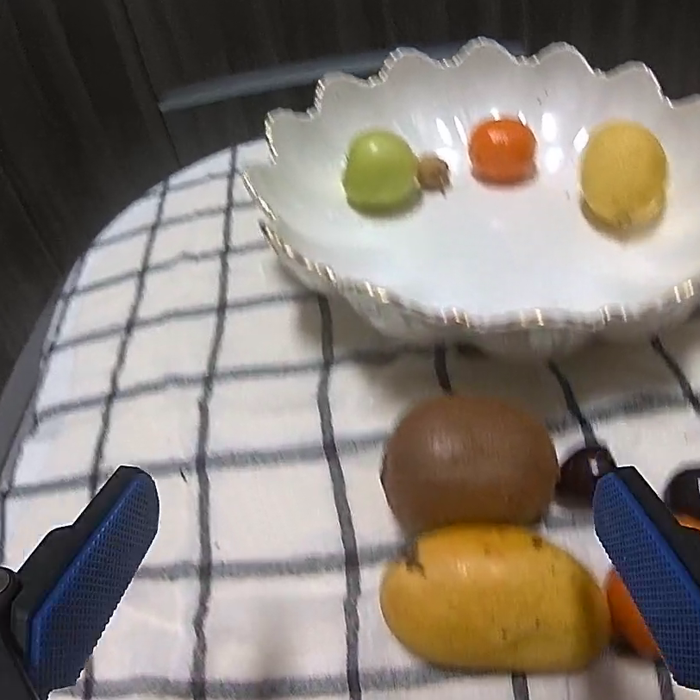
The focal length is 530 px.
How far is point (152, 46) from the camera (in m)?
0.69
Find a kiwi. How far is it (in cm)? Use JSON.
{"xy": [468, 464], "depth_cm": 16.6}
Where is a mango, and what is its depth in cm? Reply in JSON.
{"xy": [493, 596], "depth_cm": 13.7}
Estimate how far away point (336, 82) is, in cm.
34.7
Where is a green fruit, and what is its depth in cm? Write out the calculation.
Position in the image: (379, 170)
Endpoints: (375, 129), (385, 216)
Apparent size = √((385 - 375)² + (216 - 129)²) = 88 px
True size ≈ 5.5 cm
Distance = focal length × true size / apparent size = 530 × 5.5 / 88 = 33.1 cm
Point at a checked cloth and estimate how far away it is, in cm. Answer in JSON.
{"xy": [228, 389], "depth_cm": 25.8}
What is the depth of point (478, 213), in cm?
32.0
